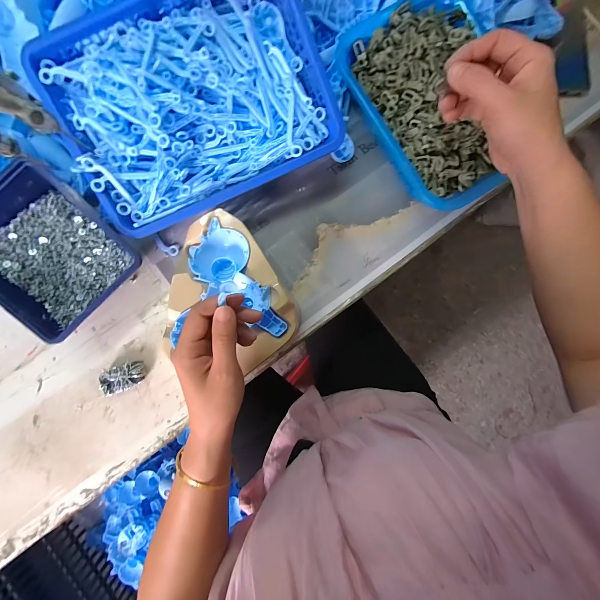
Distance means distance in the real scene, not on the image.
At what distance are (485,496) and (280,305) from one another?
0.770ft

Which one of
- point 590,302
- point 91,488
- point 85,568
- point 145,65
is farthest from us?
point 85,568

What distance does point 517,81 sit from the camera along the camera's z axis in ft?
0.781

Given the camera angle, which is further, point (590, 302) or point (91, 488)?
point (91, 488)

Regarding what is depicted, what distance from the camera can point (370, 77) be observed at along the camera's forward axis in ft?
1.144

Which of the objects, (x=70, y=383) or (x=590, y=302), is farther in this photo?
(x=70, y=383)

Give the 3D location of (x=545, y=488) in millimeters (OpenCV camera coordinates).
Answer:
(158, 121, 177)

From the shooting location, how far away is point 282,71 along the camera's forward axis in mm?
322

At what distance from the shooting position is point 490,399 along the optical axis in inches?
42.81

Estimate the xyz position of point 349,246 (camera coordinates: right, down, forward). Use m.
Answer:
(0.069, -0.074, 0.381)

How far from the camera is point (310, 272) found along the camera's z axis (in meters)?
0.382

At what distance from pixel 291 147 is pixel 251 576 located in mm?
393

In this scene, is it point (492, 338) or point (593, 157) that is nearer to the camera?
point (593, 157)

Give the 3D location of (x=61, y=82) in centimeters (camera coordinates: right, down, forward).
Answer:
(-25.8, -23.5, 29.8)

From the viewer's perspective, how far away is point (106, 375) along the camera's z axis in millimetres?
347

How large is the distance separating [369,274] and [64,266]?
0.392 meters

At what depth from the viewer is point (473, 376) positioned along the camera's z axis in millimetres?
1094

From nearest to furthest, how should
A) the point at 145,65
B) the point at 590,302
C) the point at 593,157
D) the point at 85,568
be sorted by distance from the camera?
the point at 590,302 → the point at 145,65 → the point at 593,157 → the point at 85,568

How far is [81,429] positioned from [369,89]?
0.573 metres

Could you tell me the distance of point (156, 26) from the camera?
11.48 inches

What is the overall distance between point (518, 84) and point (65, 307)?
52.6cm

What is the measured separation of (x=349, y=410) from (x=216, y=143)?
412 millimetres

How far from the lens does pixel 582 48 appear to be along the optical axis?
1.378 feet
